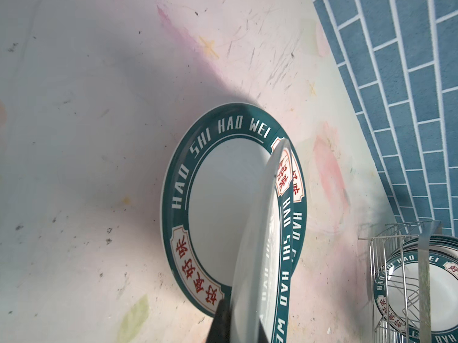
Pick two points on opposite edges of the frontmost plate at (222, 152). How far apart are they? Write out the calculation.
True size ≈ 14.7 cm
Edges: (179, 286), (246, 104)
Size in pixels = √((246 - 179)² + (286 - 104)²) = 194 px
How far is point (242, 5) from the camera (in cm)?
22.2
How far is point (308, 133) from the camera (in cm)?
31.1
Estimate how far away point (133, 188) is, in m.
0.144
